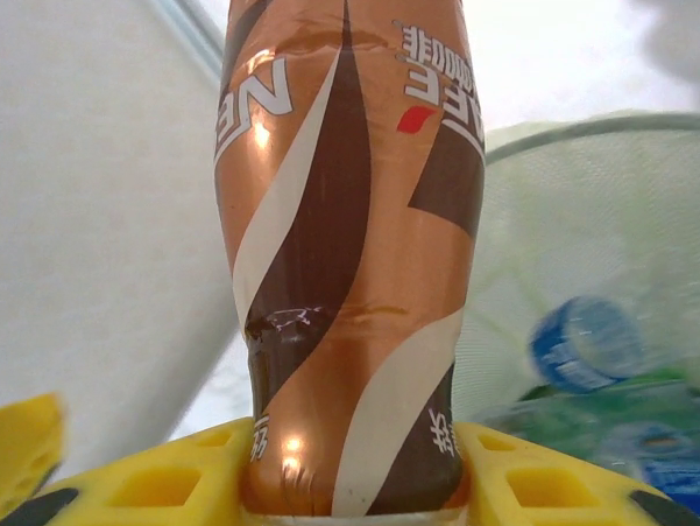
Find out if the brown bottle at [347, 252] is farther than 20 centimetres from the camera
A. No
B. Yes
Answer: A. No
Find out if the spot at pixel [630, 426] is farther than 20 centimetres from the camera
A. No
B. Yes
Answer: B. Yes
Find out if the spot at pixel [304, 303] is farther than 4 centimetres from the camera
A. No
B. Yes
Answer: B. Yes
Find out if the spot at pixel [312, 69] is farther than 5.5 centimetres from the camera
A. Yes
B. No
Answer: A. Yes
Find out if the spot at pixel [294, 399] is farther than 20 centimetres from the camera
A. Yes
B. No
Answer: B. No
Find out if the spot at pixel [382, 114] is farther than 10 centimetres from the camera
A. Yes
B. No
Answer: B. No
